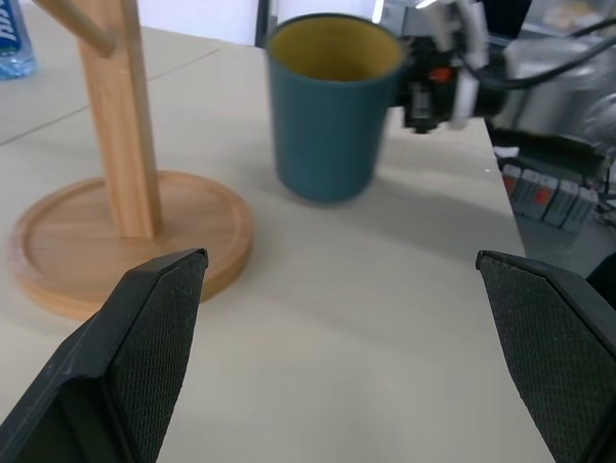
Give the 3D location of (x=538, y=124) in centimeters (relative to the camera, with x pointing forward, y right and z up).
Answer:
(31.0, 17.9, 8.3)

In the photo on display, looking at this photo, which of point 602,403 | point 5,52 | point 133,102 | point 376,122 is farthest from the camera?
point 5,52

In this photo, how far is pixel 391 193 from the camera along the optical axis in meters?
0.32

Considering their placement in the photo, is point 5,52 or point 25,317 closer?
point 25,317

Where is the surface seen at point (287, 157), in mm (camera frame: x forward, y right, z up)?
(283, -14, 52)

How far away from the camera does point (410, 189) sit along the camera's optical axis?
1.087 ft

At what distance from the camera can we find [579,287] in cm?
7.4

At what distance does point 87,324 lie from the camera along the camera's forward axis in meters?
0.07

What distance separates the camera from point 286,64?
0.28 m

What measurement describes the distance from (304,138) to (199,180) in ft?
0.26

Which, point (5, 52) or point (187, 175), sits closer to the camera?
point (187, 175)

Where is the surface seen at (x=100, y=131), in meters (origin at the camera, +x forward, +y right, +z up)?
(0.190, -0.098, 0.047)

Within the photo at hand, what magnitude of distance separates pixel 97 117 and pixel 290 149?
124mm

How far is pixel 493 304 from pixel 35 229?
0.771 feet

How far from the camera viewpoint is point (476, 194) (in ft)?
1.11

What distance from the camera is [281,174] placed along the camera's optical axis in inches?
11.83

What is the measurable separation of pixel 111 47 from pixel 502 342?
0.582 ft

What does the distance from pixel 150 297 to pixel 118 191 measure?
0.521ft

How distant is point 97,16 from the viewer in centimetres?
16.1

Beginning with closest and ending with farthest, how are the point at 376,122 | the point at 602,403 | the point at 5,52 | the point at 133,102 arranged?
the point at 602,403
the point at 133,102
the point at 376,122
the point at 5,52

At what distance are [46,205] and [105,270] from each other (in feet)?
0.22

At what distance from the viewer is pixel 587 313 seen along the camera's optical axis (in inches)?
2.60

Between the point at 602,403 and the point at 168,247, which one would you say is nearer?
the point at 602,403
